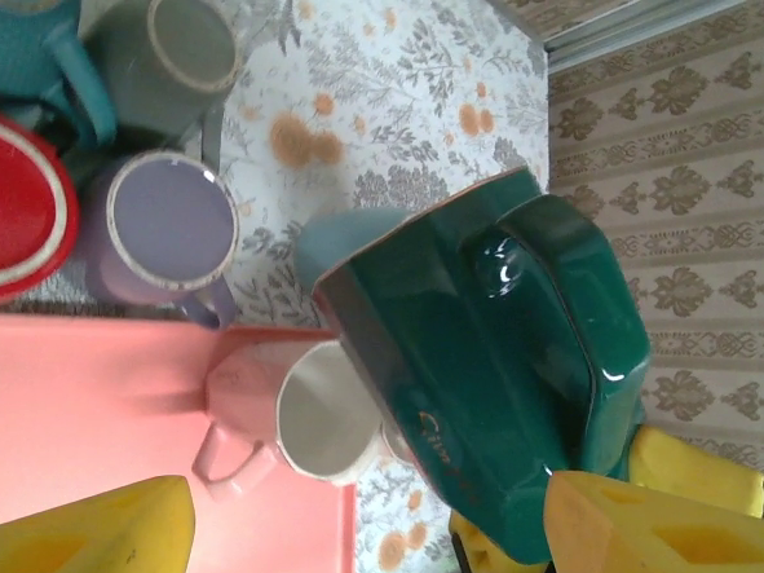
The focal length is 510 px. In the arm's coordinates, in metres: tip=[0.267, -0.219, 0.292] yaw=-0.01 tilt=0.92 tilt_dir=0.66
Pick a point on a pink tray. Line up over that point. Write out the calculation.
Pink tray: at (63, 410)
Where the gripper would land: (26, 398)
Offset right in the picture ≈ 0.020 m
Offset up in the picture ≈ -0.009 m
Picture right, in the arm's axes = (cos(yaw), sin(yaw)) = (cos(-0.01), sin(-0.01)) = (1.000, -0.010)
Picture up, in the arm's axes = (-sin(yaw), cos(yaw)) = (0.010, 1.000)
Move = offset right × picture right + offset up × picture up = 0.020 × (1.000, -0.010) + (-0.009) × (0.010, 1.000) = (0.020, -0.009) m
Goal = tip + move = (0.267, -0.219) + (0.020, -0.009) = (0.287, -0.228) m
Distance to move = √(0.020² + (-0.009)²) = 0.022 m
Lined up before the move (within 0.02 m)? 0.022 ≥ 0.02, so no
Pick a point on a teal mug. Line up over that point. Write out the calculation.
Teal mug: at (489, 320)
Where the gripper would land: (26, 398)
Offset right in the picture ≈ 0.053 m
Offset up in the picture ≈ 0.035 m
Picture right, in the arm's axes = (cos(yaw), sin(yaw)) = (cos(-0.01), sin(-0.01)) = (1.000, -0.010)
Picture up, in the arm's axes = (-sin(yaw), cos(yaw)) = (0.010, 1.000)
Move = offset right × picture right + offset up × picture up = 0.053 × (1.000, -0.010) + 0.035 × (0.010, 1.000) = (0.053, 0.034) m
Goal = tip + move = (0.267, -0.219) + (0.053, 0.034) = (0.320, -0.185) m
Distance to move = √(0.053² + 0.034²) = 0.063 m
Lined up before the move (within 0.02 m)? 0.063 ≥ 0.02, so no
